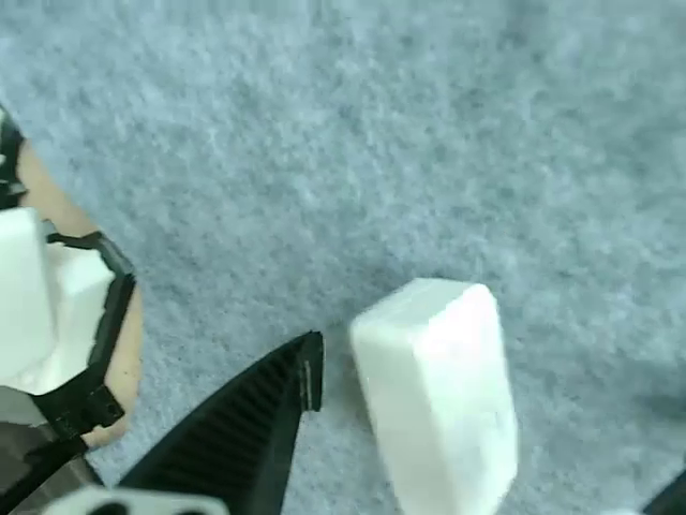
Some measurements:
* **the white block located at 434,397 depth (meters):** 0.098
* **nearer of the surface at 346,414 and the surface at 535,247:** surface at 535,247
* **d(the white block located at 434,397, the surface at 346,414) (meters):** 0.050
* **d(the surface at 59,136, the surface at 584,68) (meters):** 0.138
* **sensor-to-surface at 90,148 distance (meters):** 0.138
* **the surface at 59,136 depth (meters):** 0.140
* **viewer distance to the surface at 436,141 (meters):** 0.108
